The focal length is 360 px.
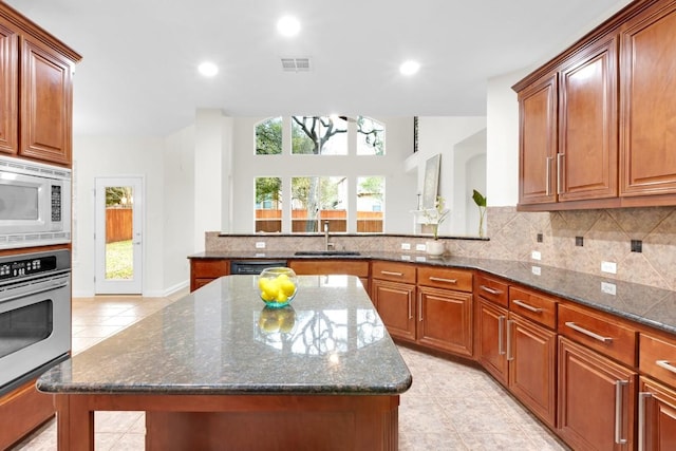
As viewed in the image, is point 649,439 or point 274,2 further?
point 274,2

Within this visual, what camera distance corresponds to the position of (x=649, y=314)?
4.85 ft

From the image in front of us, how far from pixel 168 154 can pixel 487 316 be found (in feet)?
17.8

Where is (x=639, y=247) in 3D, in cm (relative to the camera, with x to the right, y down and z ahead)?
(176, 13, 212)

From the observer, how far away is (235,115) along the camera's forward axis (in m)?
4.76

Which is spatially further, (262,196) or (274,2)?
(262,196)

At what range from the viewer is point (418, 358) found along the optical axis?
3.39 meters

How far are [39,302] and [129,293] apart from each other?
427 centimetres

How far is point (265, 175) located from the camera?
9.95m

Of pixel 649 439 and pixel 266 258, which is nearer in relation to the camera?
pixel 649 439

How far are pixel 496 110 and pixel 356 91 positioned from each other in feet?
4.72

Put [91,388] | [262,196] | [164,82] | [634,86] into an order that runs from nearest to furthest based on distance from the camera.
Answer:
[91,388], [634,86], [164,82], [262,196]

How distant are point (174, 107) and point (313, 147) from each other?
5.88 meters

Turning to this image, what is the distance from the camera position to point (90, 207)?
5836mm

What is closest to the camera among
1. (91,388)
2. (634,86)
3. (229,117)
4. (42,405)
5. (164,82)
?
(91,388)

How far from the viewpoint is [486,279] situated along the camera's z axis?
282 cm

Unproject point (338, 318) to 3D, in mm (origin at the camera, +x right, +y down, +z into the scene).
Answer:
(2, 350, 1374)

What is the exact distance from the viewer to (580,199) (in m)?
2.19

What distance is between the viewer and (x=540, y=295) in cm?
211

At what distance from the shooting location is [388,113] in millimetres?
4781

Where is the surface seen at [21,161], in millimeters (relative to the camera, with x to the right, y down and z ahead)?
(-1719, -350, 1980)

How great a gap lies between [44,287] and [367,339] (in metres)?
2.04

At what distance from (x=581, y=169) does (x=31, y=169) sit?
125 inches
